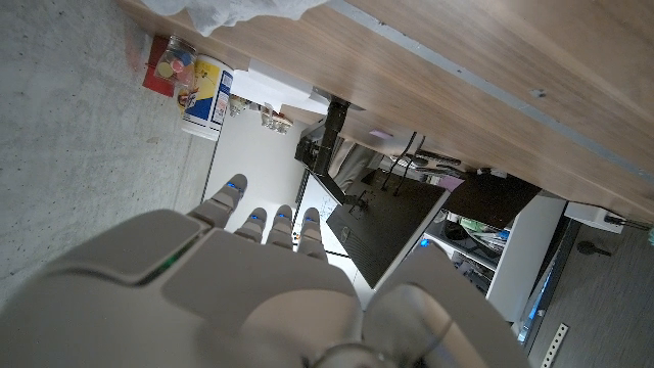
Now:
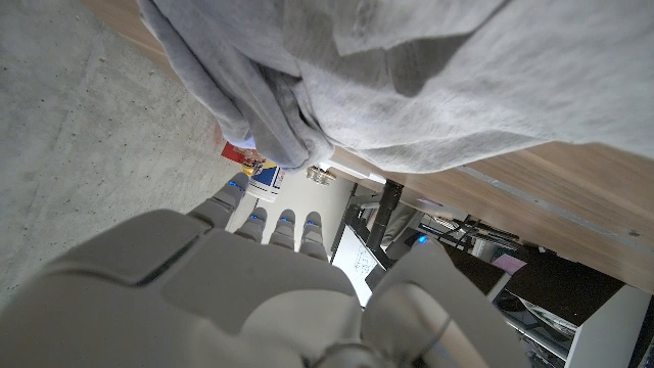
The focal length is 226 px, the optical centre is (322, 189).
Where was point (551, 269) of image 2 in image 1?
[486, 186]
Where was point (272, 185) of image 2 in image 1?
[210, 119]
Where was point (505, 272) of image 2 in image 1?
[445, 190]
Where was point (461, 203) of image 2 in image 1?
[403, 113]
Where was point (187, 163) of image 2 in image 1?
[91, 88]
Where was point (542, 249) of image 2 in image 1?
[479, 171]
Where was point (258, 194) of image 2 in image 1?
[194, 130]
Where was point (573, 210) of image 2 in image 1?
[491, 73]
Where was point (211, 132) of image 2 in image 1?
[120, 53]
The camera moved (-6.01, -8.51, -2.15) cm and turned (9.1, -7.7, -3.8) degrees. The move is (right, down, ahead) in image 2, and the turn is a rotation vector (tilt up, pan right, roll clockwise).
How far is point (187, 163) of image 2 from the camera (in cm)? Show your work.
Match in image 1: (91, 88)
Lens distortion: small, but non-square pixels can throw off triangulation
Depth by eye ≈ 61.4 cm
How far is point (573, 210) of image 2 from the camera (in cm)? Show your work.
Match in image 1: (491, 73)
Lens distortion: small, but non-square pixels can throw off triangulation
Depth by eye ≈ 25.2 cm
